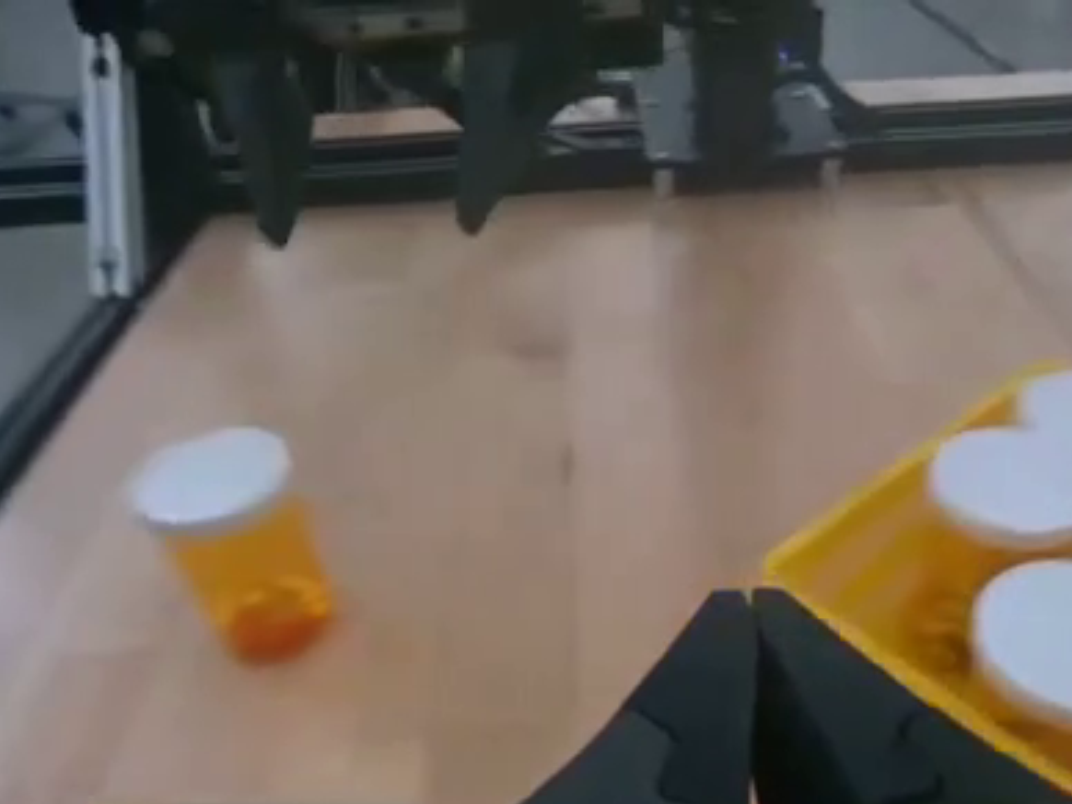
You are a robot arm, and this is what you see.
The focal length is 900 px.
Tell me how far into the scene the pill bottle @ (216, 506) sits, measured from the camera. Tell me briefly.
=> The pill bottle @ (216, 506) is at a depth of 25.9 cm.
